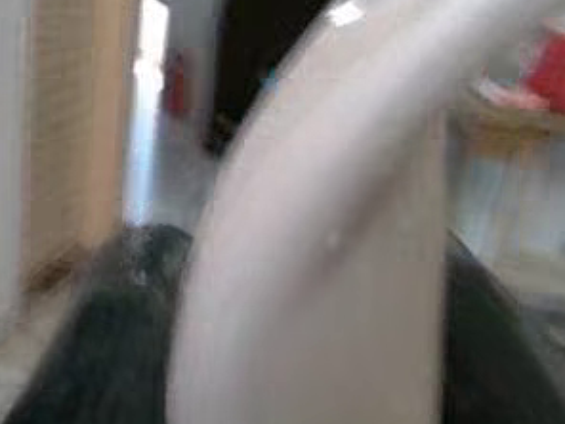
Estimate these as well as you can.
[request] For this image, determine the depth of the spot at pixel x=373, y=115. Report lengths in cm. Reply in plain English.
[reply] The z-distance from the camera to the spot at pixel x=373, y=115 is 6.4 cm.
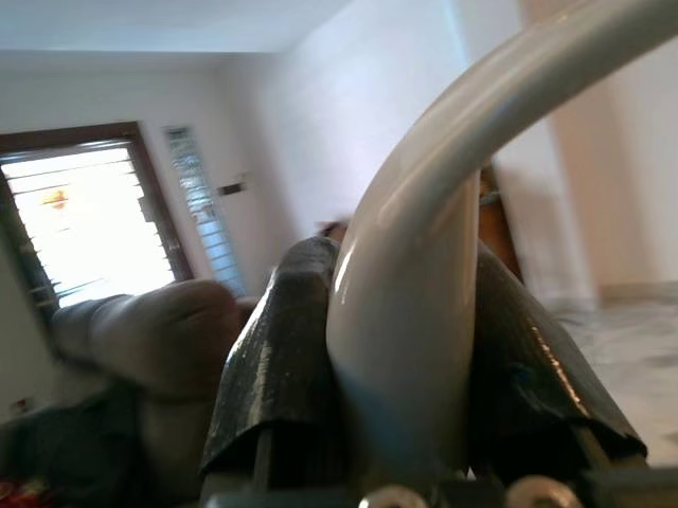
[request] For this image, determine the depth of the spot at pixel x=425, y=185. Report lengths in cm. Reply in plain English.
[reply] The z-distance from the camera to the spot at pixel x=425, y=185 is 6.7 cm.
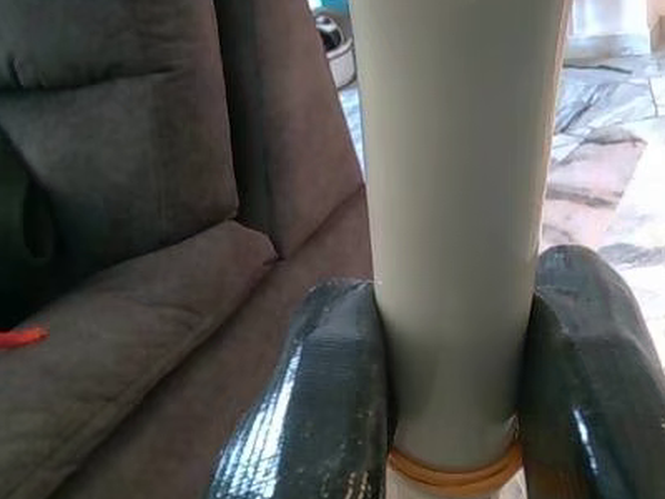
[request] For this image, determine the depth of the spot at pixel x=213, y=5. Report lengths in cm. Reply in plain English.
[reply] The z-distance from the camera to the spot at pixel x=213, y=5 is 73.8 cm.
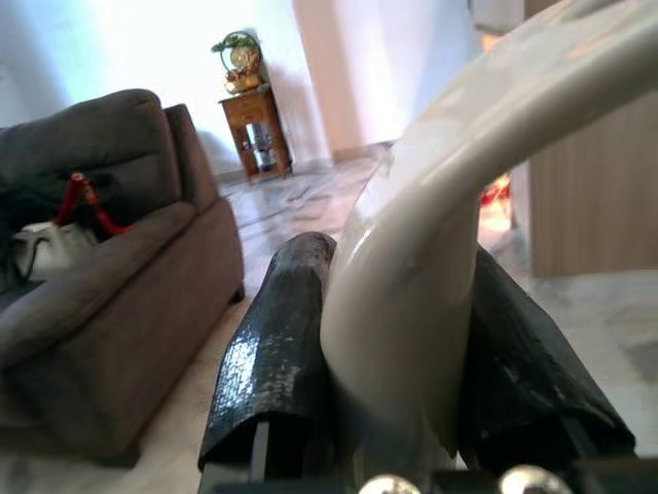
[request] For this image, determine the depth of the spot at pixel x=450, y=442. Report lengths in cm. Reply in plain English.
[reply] The z-distance from the camera to the spot at pixel x=450, y=442 is 6.4 cm.
